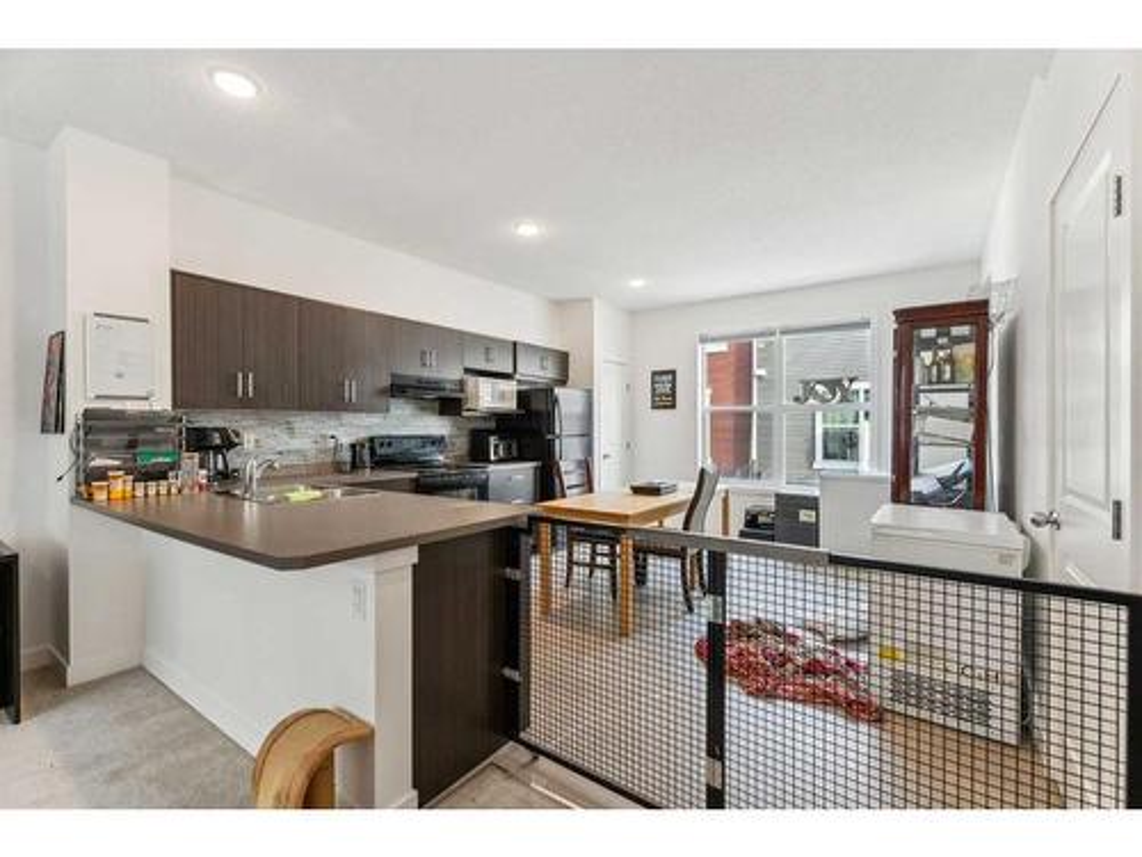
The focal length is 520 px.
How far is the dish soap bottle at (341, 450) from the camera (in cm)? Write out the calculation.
Endpoints: (338, 434), (341, 473)
Actual size ≈ 28.9 cm
Size in the image = √((341 − 338)² + (473 − 434)²) = 39 px
Distance from the camera = focal length × actual size ÷ size in the image = 520 × 28.9 ÷ 39 = 385.3 cm
